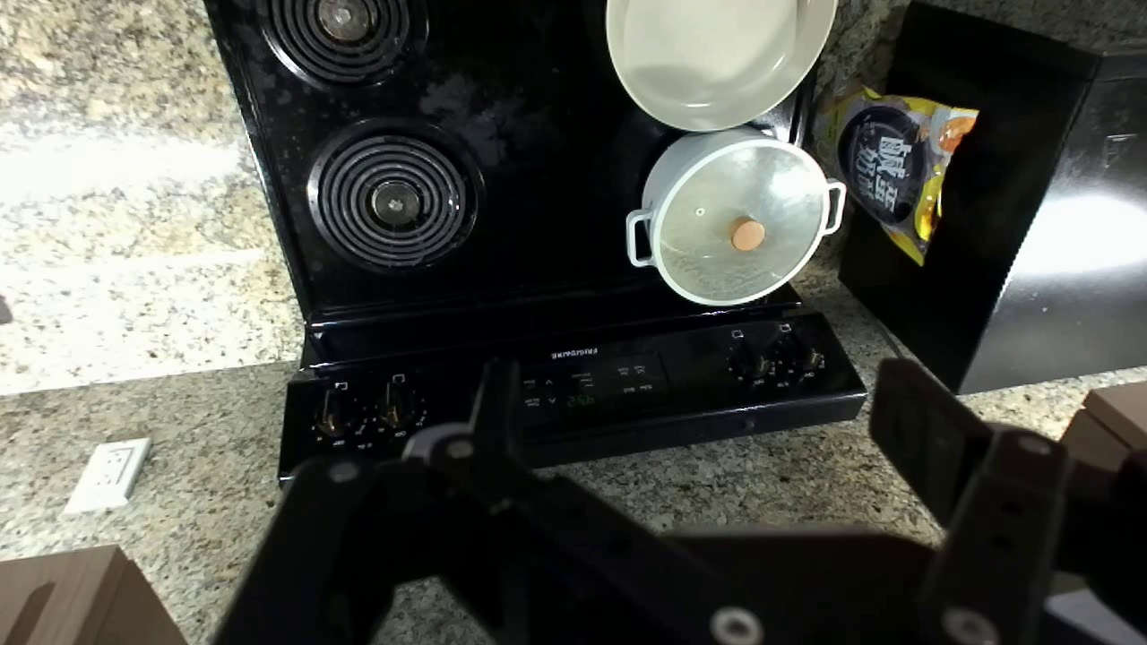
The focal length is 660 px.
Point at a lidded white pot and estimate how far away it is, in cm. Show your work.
Pixel: (689, 261)
Edge pixels: (682, 295), (782, 140)
Size in pixels = √((782 − 682)² + (295 − 140)²) = 184 px
Real size ≈ 22.9 cm
Depth = focal length × real size ÷ size in pixels = 660 × 22.9 ÷ 184 = 82.1 cm
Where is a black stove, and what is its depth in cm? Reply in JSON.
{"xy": [539, 179], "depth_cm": 87.8}
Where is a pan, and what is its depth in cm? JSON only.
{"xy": [718, 55], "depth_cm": 82.2}
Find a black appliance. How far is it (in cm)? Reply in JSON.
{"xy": [950, 295], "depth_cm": 90.6}
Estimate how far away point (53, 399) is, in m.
0.953
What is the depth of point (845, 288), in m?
1.163
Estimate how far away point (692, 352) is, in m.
0.952
